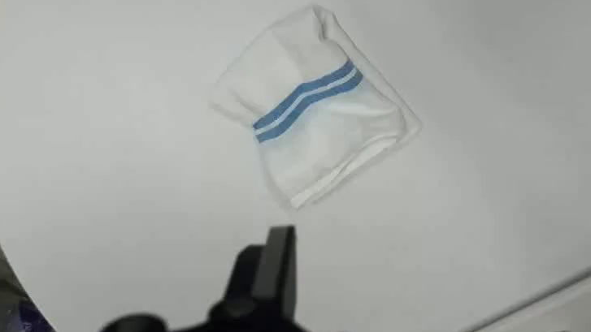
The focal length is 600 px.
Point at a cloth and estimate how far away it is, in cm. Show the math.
Position in the image: (302, 89)
Edges: (260, 35), (356, 171)
Span in pixels = √((356 - 260)² + (171 - 35)²) = 166 px
True span ≈ 16.9 cm
Distance = focal length · true span / span in pixels = 600 · 16.9 / 166 = 61.1 cm
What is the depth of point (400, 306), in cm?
72.2
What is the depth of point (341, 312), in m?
0.739
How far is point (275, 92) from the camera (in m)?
0.603
